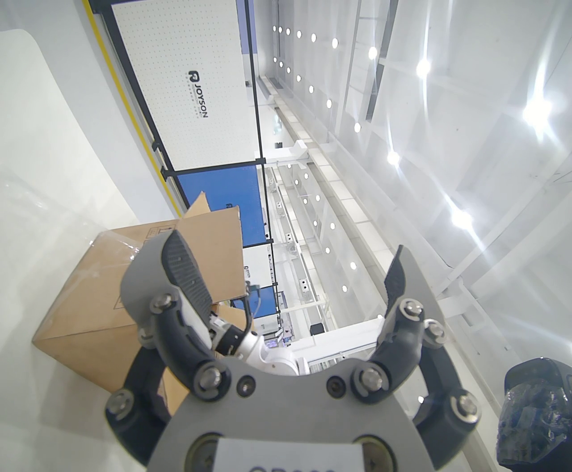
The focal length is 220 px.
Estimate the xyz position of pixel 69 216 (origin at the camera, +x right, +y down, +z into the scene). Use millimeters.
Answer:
(-380, -33, 343)

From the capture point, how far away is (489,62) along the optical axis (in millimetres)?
2146

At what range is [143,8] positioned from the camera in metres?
1.439

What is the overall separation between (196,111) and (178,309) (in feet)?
8.281

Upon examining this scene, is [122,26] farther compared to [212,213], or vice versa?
[122,26]

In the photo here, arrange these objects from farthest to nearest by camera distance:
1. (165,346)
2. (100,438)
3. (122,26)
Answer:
(122,26)
(100,438)
(165,346)

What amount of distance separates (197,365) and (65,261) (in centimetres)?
41.8

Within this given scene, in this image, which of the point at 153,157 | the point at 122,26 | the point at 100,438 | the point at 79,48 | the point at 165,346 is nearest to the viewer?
the point at 165,346

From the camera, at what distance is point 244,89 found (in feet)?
6.731

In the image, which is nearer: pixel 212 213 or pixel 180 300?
pixel 180 300

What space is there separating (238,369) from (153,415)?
3.2cm

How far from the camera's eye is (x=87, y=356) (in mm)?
275

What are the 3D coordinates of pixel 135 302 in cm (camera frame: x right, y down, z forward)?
(-5.9, 2.5, 7.8)

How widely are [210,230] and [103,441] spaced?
15.25 inches

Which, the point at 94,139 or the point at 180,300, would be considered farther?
the point at 94,139

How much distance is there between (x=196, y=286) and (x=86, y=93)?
1988 millimetres

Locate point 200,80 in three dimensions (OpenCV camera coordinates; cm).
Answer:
(-83.6, -142.9, 189.3)

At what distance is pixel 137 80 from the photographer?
5.788 ft

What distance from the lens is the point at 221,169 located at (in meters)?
2.566

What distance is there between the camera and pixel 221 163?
252.0 cm

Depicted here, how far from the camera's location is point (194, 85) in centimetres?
190.9

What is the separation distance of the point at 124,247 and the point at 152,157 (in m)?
2.306

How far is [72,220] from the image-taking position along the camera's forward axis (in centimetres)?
35.0
